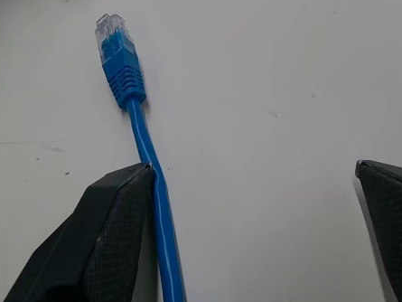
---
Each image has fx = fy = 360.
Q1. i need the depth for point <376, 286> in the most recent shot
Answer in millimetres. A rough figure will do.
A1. The camera is 89 millimetres from point <376, 286> in the most recent shot.

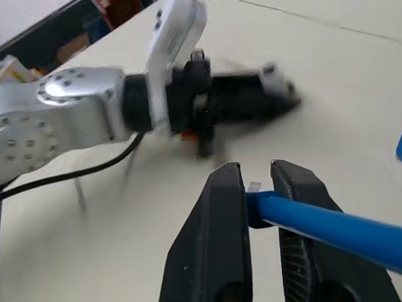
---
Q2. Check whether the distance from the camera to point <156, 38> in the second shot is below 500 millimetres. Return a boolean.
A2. True

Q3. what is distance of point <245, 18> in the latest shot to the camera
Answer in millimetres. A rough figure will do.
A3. Approximately 465 millimetres.

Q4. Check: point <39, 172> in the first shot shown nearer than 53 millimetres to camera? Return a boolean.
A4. False

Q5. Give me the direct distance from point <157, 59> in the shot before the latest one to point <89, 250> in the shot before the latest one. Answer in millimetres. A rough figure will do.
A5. It comes to 89 millimetres.

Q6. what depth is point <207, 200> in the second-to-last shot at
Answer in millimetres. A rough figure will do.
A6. Looks like 101 millimetres.

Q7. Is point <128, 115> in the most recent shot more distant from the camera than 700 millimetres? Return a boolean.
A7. False

